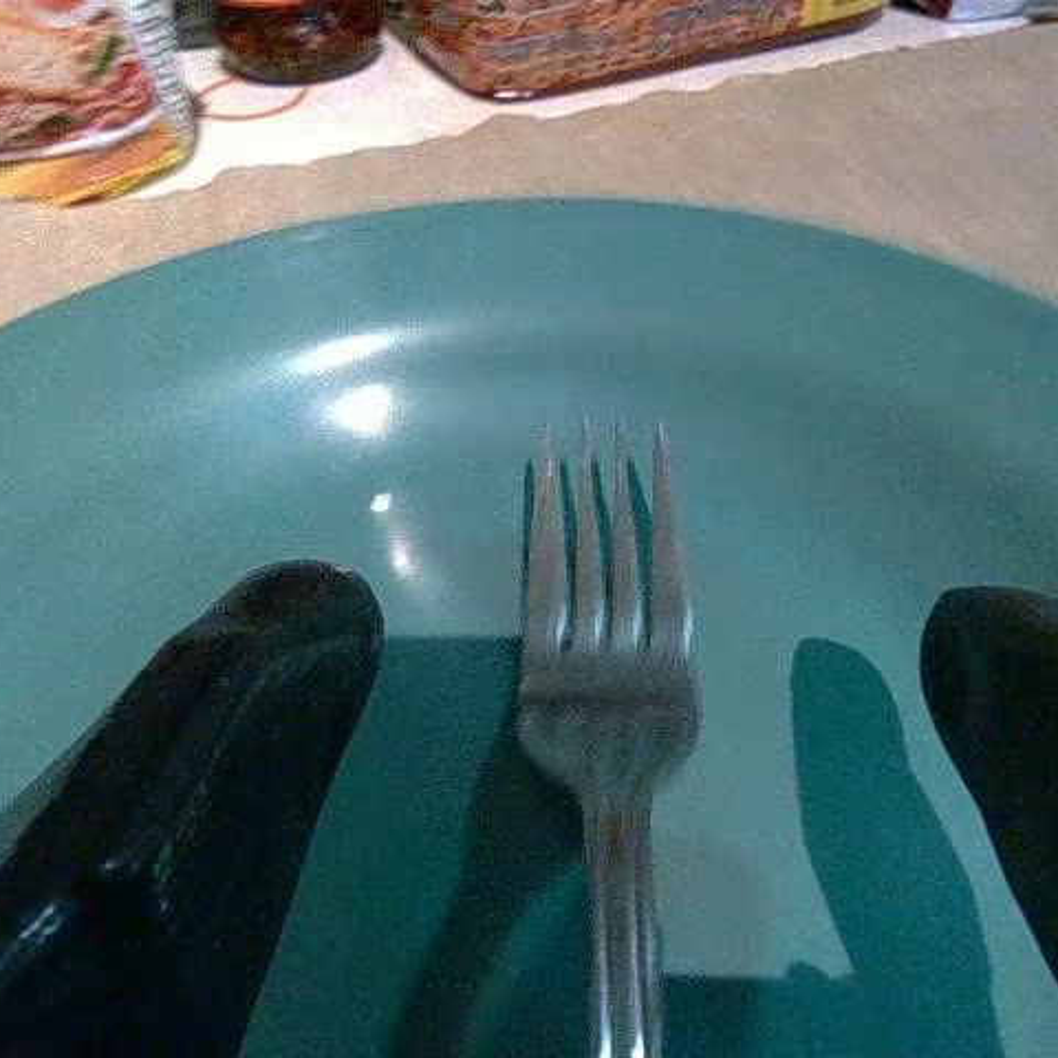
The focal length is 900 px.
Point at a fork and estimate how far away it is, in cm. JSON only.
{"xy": [605, 660], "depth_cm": 12.2}
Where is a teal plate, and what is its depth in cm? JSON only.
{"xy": [895, 375], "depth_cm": 14.2}
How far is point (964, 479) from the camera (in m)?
0.13
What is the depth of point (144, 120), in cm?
21.9
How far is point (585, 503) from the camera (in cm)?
14.0
